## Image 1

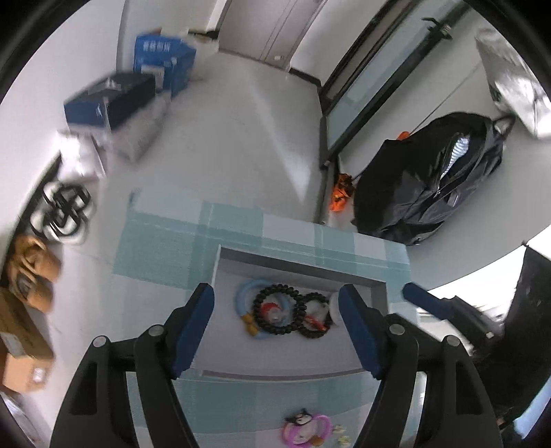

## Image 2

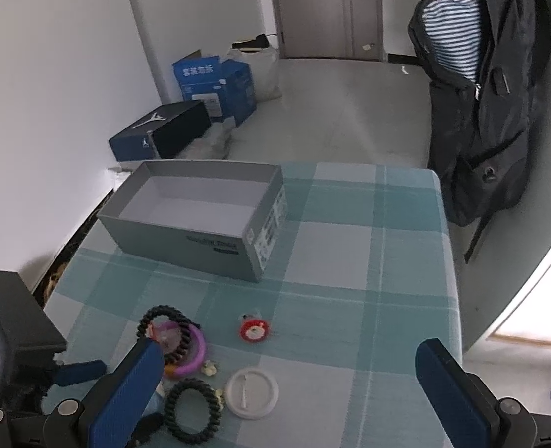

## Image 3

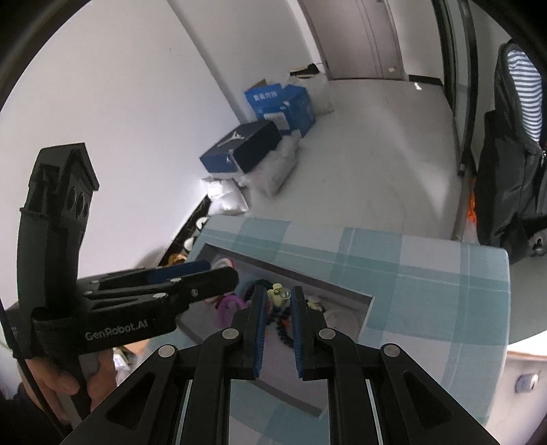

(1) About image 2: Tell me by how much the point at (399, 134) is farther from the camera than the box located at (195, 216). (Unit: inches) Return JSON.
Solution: {"result_in": 34.3}
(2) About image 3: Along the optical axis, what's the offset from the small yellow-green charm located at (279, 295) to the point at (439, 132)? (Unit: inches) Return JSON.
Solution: {"result_in": 27.9}
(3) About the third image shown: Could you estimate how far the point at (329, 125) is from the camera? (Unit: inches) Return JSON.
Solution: {"result_in": 46.7}
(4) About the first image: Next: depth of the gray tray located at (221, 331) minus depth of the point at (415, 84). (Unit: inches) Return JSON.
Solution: {"result_in": -14.4}
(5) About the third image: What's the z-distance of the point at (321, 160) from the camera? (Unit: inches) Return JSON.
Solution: {"result_in": 39.6}
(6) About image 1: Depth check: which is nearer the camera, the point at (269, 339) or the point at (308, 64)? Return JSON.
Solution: {"result": "point at (269, 339)"}
